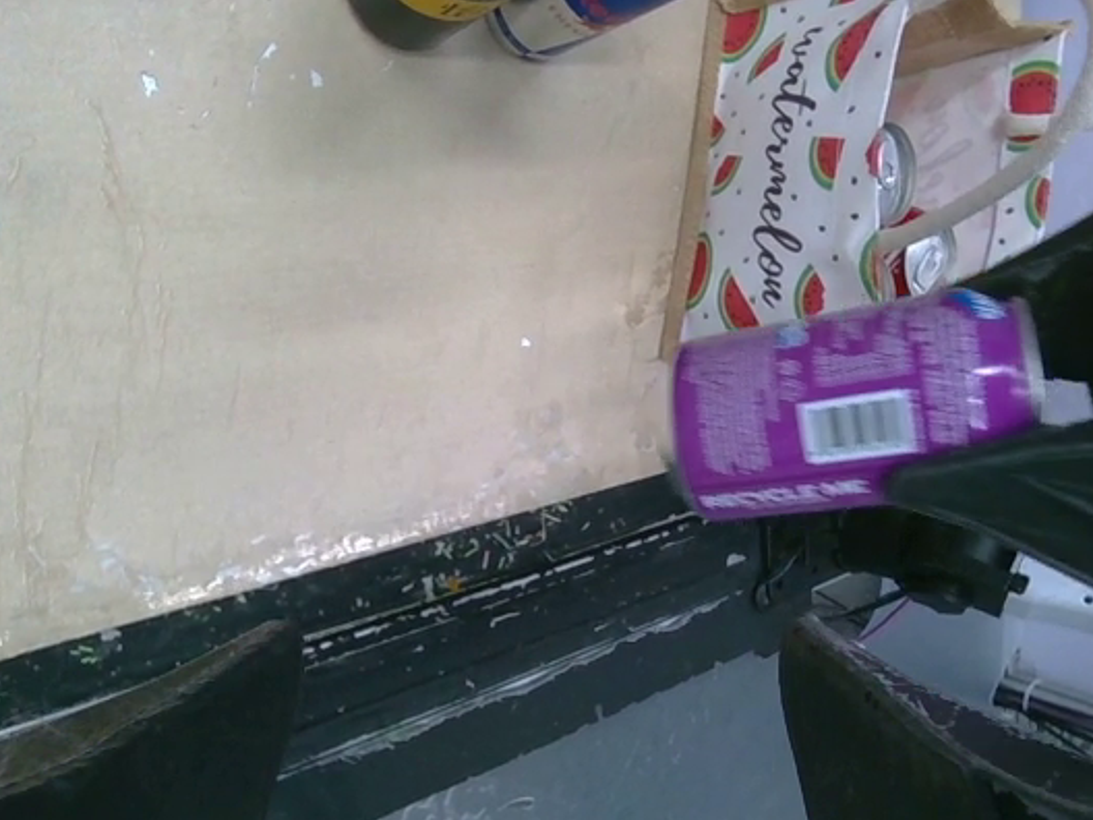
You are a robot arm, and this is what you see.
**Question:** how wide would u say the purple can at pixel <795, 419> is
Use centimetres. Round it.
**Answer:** Around 6 centimetres, I'd say.

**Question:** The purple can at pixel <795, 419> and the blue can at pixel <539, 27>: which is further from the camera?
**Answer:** That would be the blue can.

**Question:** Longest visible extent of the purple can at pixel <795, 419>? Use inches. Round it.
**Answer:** Best guess, 4 inches.

